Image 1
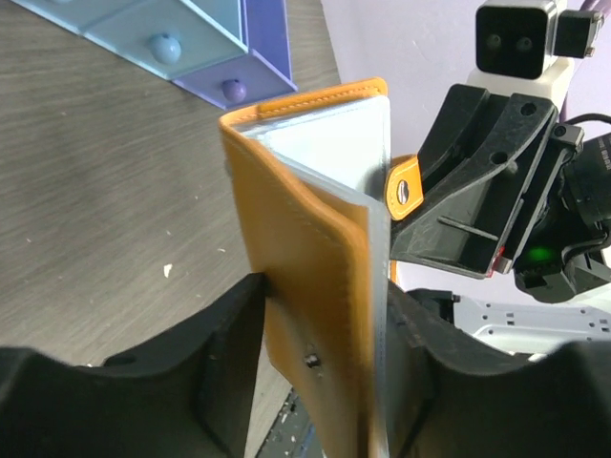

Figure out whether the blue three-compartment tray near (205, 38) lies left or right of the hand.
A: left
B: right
A
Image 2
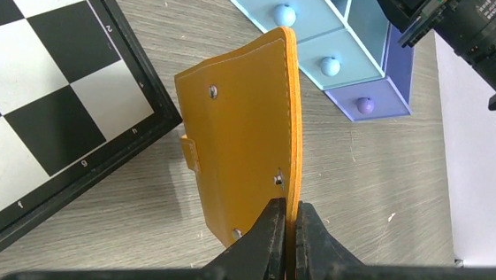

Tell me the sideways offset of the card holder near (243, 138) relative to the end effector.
Left by 1.7 centimeters
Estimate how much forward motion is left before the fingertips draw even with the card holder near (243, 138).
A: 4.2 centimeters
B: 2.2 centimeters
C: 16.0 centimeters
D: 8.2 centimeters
B
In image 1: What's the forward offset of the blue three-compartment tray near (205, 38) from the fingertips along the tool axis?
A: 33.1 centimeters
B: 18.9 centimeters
B
